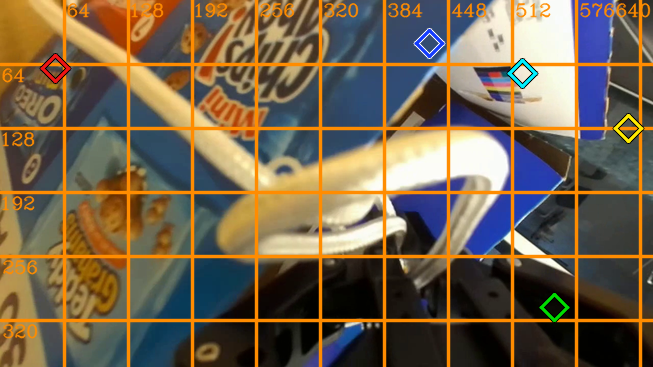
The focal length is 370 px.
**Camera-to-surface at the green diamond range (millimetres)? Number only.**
106

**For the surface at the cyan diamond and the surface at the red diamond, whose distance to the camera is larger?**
surface at the red diamond

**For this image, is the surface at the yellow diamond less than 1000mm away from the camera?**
No

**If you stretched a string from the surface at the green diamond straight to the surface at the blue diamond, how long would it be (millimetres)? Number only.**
85

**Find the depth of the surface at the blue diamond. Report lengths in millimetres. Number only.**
113

